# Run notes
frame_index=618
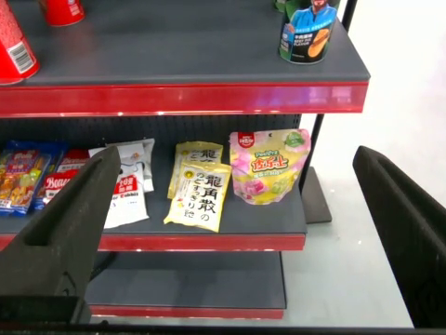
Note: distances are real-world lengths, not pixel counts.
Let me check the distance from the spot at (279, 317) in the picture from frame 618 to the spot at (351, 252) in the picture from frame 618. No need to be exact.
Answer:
0.5 meters
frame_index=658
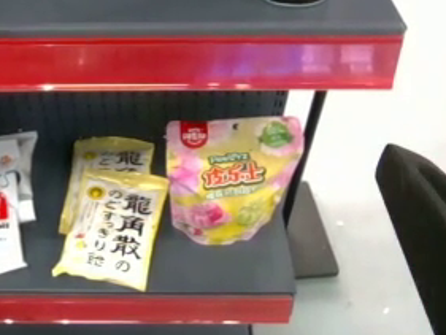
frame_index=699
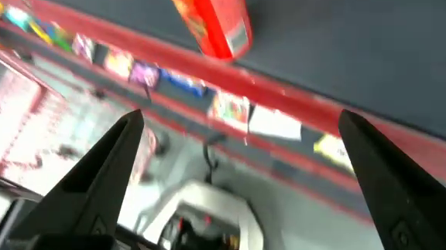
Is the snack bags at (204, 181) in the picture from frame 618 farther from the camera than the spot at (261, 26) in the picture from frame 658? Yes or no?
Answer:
yes
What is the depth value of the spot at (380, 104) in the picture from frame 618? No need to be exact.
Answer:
1.8 meters
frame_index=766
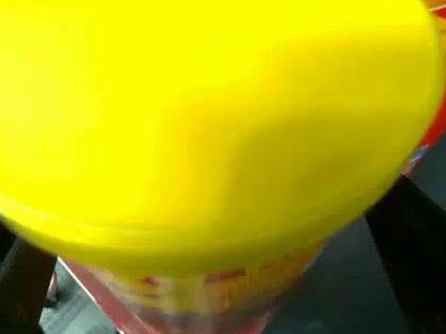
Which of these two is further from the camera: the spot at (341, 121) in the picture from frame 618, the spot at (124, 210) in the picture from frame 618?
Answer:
the spot at (341, 121) in the picture from frame 618
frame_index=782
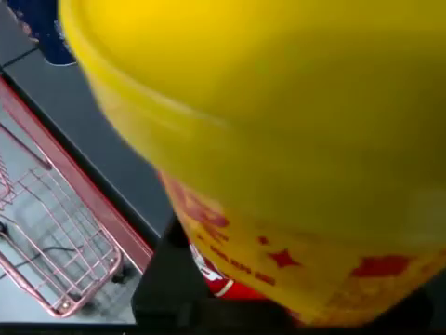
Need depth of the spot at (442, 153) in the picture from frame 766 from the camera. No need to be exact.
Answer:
0.3 meters
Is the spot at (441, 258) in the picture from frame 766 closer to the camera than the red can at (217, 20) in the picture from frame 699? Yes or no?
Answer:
yes
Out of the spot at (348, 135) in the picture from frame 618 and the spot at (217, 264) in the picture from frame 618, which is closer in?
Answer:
the spot at (217, 264) in the picture from frame 618
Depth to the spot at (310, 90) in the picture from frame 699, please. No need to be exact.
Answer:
0.3 meters
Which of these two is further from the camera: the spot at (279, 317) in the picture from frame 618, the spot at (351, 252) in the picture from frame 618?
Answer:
the spot at (351, 252) in the picture from frame 618
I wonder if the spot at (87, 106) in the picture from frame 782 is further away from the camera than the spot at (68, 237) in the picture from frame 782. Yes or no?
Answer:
no
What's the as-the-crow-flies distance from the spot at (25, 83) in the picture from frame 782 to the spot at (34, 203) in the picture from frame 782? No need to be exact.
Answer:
1.2 meters
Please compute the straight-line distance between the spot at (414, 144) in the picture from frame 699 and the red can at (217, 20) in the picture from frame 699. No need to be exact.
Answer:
0.2 meters
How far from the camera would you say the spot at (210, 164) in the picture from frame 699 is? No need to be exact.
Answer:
1.2 meters
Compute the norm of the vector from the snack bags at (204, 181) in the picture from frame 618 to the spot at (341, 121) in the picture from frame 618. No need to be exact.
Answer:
1.2 meters
